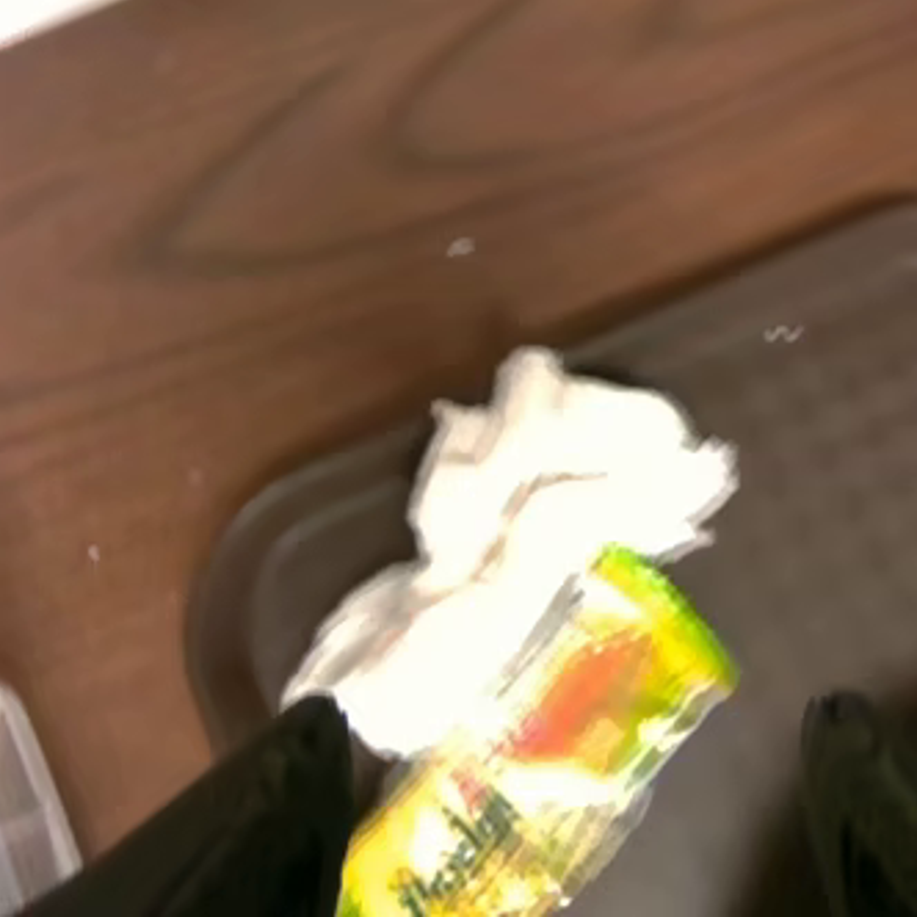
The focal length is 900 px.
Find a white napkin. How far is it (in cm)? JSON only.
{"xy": [573, 470], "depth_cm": 25.3}
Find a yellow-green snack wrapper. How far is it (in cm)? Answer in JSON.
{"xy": [504, 818], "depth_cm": 24.6}
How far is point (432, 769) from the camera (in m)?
0.241
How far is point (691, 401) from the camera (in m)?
0.290
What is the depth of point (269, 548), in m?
0.275
